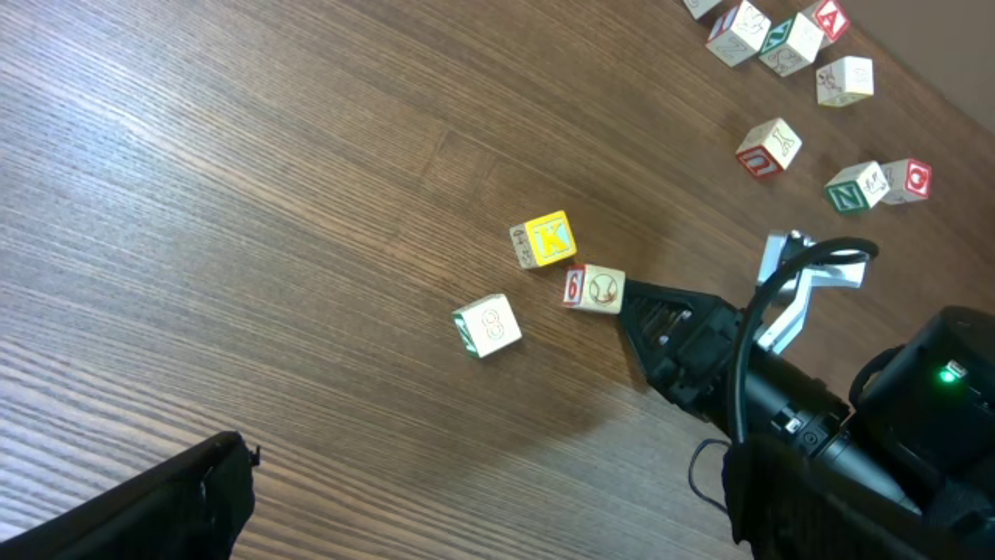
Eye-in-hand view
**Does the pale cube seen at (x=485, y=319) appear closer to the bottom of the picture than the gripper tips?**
No

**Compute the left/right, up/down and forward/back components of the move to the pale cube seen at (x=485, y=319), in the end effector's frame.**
Left: 0.7 centimetres / down: 8.3 centimetres / forward: 19.4 centimetres

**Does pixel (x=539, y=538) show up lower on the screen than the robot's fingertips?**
Yes

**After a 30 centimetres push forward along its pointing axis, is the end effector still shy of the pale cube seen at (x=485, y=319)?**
No

